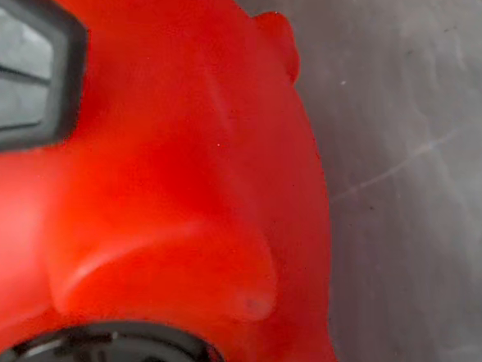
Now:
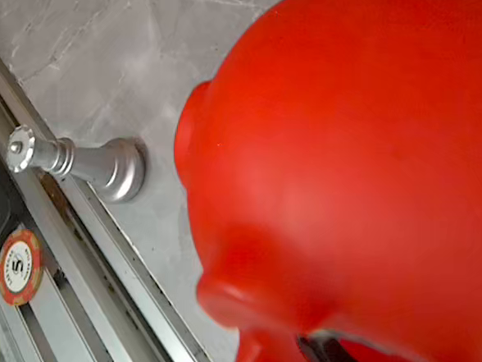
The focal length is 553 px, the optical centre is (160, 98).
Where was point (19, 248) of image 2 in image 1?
out of view
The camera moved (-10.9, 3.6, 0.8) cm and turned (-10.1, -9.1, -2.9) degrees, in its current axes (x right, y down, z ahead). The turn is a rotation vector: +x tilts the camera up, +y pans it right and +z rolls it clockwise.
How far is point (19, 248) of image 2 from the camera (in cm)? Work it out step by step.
Match in image 1: out of view, so can't triangulate
Estimated depth ≈ 32.3 cm
